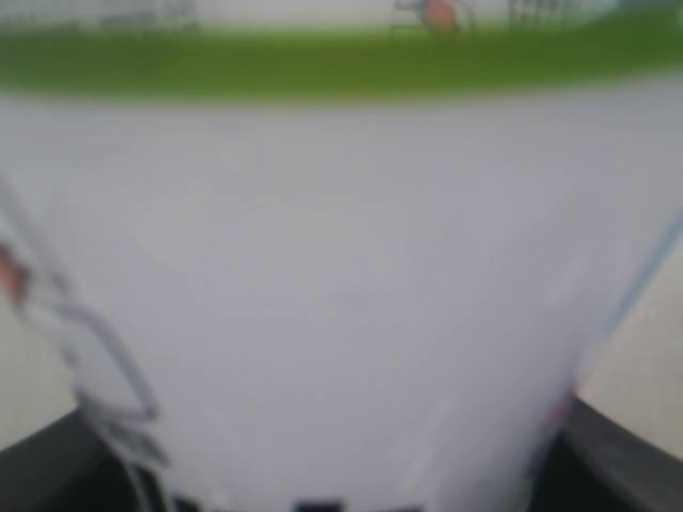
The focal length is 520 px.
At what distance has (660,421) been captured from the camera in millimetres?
135

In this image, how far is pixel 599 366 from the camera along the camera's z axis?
148 mm

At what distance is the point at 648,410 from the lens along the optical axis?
137 millimetres

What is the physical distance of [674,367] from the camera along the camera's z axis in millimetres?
144

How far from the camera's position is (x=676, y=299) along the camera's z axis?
0.159m

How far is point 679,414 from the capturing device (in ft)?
0.443

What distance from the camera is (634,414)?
137 millimetres

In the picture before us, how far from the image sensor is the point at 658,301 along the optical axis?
0.522 ft

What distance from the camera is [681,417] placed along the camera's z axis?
5.30 inches
